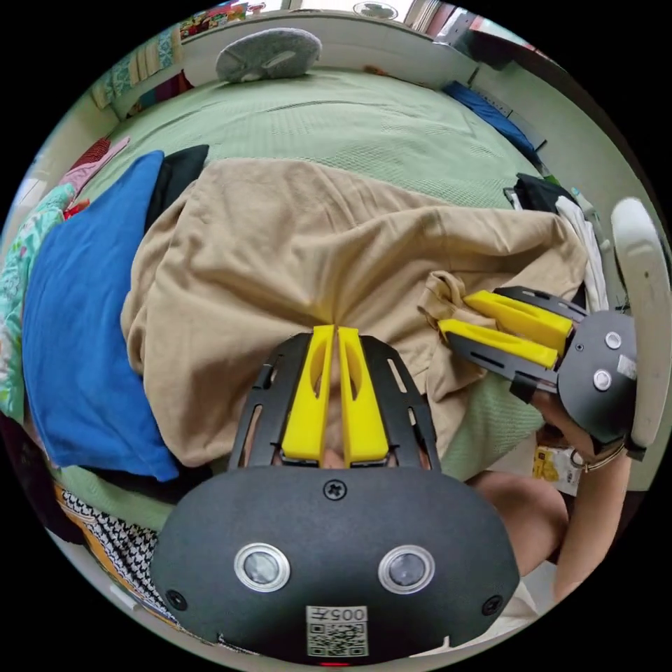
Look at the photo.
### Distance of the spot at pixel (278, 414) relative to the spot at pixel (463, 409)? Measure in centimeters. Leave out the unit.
18.6

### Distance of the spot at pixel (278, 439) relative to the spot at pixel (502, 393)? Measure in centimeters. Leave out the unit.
24.2

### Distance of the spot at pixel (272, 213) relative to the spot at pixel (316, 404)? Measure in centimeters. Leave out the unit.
17.9

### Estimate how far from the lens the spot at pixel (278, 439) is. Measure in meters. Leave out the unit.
0.064

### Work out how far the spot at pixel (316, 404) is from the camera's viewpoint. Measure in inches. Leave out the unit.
3.1

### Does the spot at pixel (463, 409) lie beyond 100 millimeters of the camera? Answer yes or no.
yes

